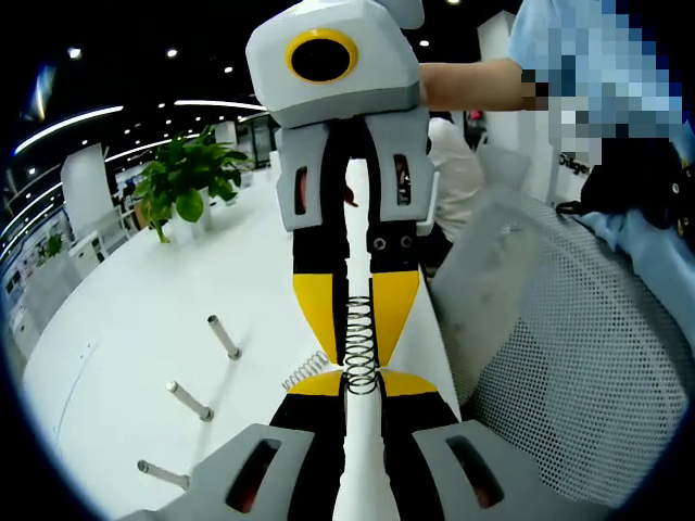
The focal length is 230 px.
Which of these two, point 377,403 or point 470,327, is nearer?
point 377,403

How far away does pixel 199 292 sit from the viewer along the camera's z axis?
0.322 metres

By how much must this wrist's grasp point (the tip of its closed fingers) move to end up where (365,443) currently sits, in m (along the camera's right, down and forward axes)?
(0.003, 0.084, 0.026)

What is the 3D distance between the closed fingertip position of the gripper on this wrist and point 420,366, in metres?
0.112

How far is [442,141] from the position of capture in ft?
2.382

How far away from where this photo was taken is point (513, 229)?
0.651ft

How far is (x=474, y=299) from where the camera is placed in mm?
228

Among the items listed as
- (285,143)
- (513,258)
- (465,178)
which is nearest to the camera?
(285,143)

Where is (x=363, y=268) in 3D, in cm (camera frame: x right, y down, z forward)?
(1.0, 0.8, 35.4)

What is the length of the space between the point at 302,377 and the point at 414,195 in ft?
0.596

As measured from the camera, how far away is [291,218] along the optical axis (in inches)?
4.38

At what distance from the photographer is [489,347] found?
191 mm

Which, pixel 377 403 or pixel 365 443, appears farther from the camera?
pixel 377 403

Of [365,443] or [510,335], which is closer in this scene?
[365,443]

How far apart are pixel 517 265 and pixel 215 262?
499 mm

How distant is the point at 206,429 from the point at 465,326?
0.287 meters

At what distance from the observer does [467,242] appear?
258 millimetres

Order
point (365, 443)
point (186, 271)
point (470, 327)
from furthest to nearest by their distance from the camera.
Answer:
point (186, 271) > point (470, 327) > point (365, 443)

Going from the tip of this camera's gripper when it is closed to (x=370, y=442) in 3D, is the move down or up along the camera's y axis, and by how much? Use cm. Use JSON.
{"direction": "down", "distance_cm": 8.3}

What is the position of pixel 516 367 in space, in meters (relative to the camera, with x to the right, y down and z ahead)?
(0.149, 0.097, 0.161)

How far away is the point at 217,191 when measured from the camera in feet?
1.701

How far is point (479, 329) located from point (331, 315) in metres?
0.178

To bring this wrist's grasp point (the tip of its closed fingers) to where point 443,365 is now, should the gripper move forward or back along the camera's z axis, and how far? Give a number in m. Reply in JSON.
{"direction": "forward", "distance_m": 0.084}

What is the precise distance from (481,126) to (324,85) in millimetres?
3005

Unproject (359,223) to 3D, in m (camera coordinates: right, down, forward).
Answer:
(0.007, -0.090, 0.511)

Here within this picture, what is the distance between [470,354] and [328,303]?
0.179 m

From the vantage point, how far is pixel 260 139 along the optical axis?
4.949 m
